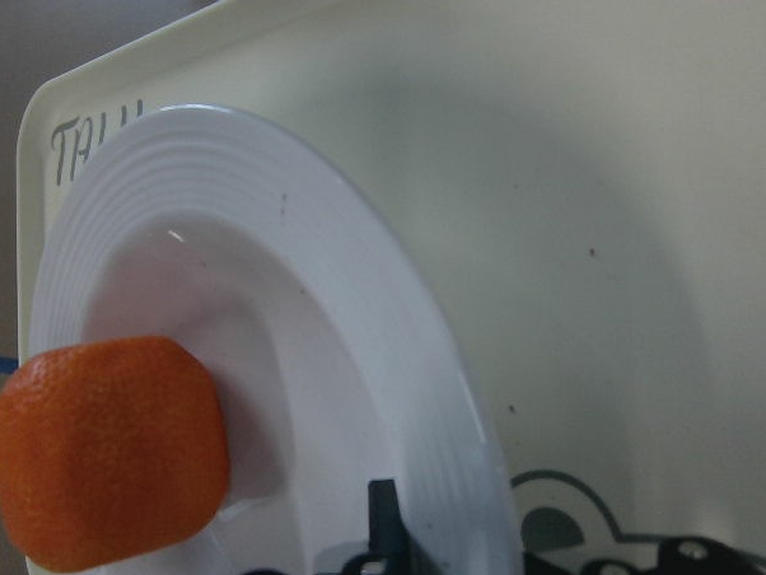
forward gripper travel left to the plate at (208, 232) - 0.4 inches
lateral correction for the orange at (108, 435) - Left
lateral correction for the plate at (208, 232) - Left 2.1 inches
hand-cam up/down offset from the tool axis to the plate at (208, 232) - Up 3.0 inches
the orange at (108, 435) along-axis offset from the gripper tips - 0.3 inches
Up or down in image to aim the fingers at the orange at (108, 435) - Up
